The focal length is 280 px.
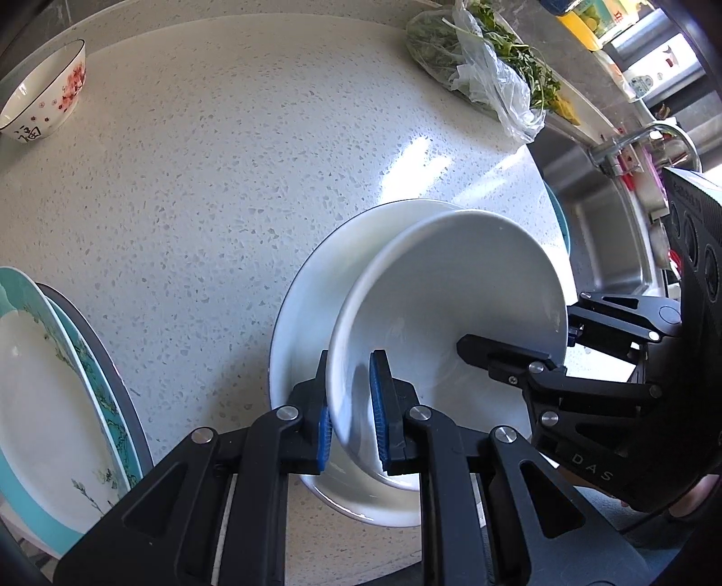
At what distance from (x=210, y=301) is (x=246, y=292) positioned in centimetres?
2.4

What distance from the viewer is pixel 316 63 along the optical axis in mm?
215

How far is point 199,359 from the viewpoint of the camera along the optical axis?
149 mm

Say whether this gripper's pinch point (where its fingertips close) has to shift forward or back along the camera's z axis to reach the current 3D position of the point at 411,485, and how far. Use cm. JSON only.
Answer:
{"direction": "back", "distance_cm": 4.6}

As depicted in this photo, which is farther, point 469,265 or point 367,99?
point 367,99

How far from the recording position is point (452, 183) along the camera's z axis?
0.771 feet

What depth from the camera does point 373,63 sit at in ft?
0.782

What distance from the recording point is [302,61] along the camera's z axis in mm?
210

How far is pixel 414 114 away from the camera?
0.238m

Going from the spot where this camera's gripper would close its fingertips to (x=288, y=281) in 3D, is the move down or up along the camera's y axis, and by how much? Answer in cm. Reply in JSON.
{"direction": "up", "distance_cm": 4.2}

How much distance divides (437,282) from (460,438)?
7.8 cm

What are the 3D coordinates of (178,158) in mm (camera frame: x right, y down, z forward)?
(-132, -100, 162)

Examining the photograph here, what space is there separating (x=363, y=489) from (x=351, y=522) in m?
0.111

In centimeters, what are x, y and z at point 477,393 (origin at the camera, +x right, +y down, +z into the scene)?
(6.7, 5.6, 13.5)

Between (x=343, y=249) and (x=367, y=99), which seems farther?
(x=367, y=99)

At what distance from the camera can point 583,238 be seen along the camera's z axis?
0.745 m

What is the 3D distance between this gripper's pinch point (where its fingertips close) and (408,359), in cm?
2.9

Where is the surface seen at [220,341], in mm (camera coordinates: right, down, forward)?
(-82, 31, 155)

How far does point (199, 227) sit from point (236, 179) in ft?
0.144

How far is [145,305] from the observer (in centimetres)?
14.2

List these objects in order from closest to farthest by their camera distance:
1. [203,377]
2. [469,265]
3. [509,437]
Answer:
[509,437] → [469,265] → [203,377]

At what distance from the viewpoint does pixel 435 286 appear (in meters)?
0.128

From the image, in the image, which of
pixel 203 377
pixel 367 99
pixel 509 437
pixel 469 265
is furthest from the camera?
pixel 367 99

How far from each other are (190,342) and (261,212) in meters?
0.097

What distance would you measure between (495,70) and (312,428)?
0.343 meters

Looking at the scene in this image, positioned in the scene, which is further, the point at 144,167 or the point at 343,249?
the point at 144,167

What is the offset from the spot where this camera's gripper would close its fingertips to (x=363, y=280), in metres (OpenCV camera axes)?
(0.003, -0.038, -0.045)
